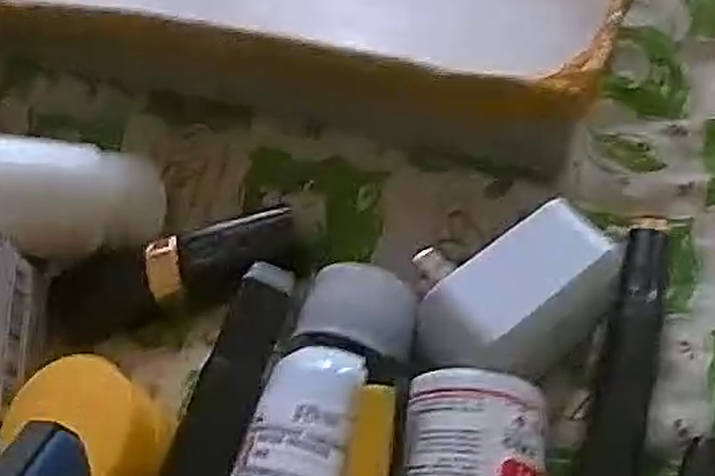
**The white power adapter: which way does the yellow cap at pixel (80,395) have to move to get there, right or left?**
Right.

**Is the white power adapter narrow enough to fit between fingers with a 2 cm opening?**
No.

**Image-space vertical direction of the yellow cap at pixel (80,395) relative to the white power adapter: up or down?**
Down.

